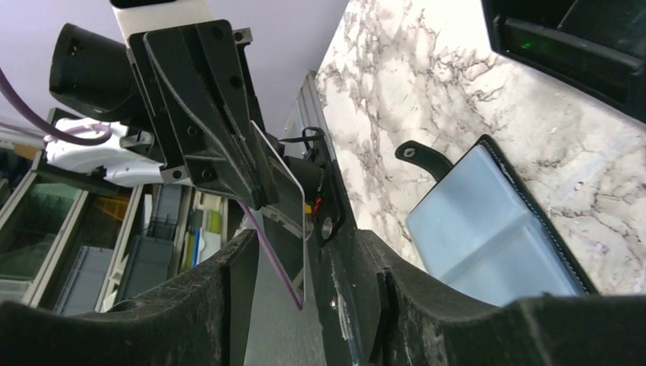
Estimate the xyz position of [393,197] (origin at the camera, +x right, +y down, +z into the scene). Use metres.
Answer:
(0.072, 0.015, 0.367)

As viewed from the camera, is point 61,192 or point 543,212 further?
point 61,192

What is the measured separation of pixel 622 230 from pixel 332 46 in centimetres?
54.6

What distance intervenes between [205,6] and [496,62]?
21.7cm

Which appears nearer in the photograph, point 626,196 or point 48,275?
point 626,196

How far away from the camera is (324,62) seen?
0.659m

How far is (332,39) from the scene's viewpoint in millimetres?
641

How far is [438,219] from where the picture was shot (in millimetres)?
278

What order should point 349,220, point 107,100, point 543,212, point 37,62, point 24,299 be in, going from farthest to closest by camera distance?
point 24,299 → point 37,62 → point 349,220 → point 107,100 → point 543,212

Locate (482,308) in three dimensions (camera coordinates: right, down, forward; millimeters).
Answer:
(29, 23, 64)

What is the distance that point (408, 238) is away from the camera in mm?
331

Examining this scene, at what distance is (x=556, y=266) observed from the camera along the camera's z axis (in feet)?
0.629

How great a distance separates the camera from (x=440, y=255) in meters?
0.272

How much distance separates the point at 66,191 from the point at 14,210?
1.101ft

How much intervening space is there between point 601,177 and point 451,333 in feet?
0.655

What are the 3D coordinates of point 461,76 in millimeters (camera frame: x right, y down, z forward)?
(120, -92, 310)

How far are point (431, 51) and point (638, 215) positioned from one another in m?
0.243

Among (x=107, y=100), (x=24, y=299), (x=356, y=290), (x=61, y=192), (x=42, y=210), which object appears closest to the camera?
(x=107, y=100)

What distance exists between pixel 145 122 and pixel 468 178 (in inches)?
10.81

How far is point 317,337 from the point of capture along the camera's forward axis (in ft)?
1.490

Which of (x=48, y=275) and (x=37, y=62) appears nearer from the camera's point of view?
(x=37, y=62)

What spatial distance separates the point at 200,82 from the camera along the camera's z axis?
0.211 m

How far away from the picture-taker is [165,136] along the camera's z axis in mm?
239
